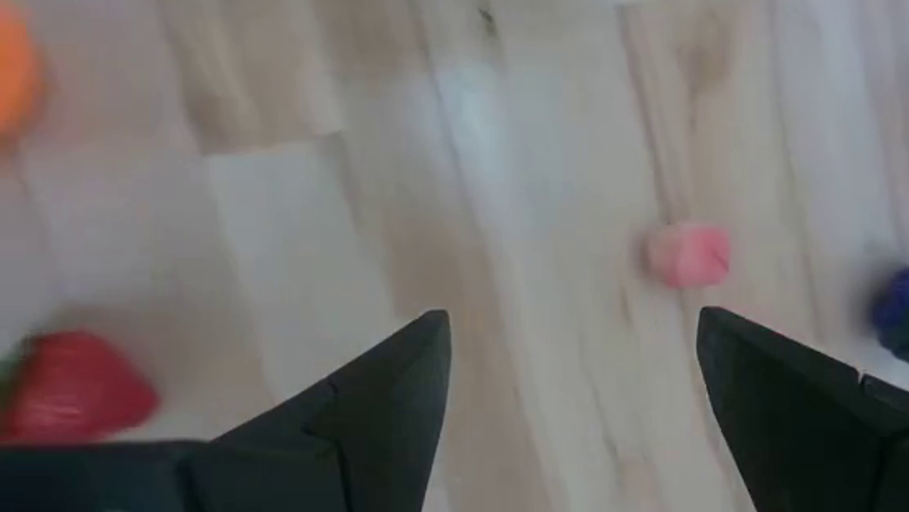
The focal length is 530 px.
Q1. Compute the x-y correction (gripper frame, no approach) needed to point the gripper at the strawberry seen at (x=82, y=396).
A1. The gripper should go 122 millimetres left and 28 millimetres down.

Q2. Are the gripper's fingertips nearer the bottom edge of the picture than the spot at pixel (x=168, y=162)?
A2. Yes.

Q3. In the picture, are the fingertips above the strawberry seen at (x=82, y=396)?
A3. Yes.

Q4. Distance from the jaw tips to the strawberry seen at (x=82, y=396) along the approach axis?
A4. 14 millimetres ahead.

